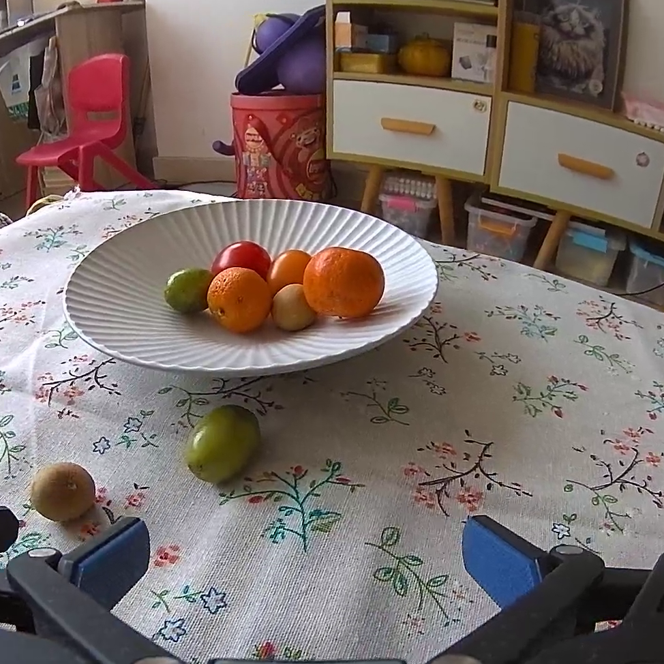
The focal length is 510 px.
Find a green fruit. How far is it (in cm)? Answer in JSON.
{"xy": [223, 443], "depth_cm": 19.9}
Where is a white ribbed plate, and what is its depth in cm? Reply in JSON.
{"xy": [119, 322], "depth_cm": 25.0}
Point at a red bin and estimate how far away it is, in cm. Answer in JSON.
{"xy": [283, 145], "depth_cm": 112.6}
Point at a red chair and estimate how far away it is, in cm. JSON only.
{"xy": [92, 125], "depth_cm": 125.9}
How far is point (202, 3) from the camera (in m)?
1.169
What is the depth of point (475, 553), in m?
0.122
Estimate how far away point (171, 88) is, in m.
1.408
